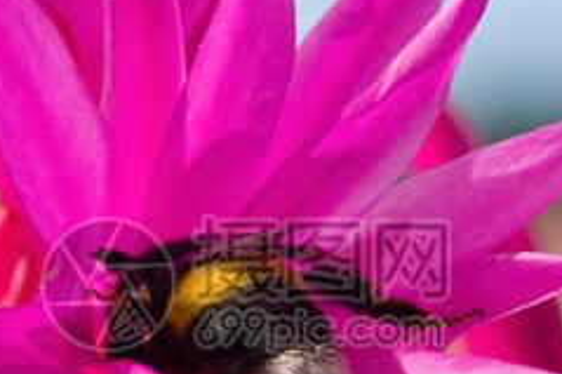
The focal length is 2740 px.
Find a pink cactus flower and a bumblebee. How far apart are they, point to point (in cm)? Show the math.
Pink cactus flower: pixel (532, 344), depth ~ 17.9 cm
Bumblebee: pixel (245, 332), depth ~ 16.2 cm
Gap in the image plane ~ 1.9 cm
Depth gap = 17.9 - 16.2 = 1.7 cm
Distance = sqrt(gap in the image plane**2 + depth gap**2) = sqrt(1.9**2 + 1.7**2) = 2.5 cm
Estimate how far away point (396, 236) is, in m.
0.168
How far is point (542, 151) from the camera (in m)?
0.160
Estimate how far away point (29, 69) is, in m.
0.157
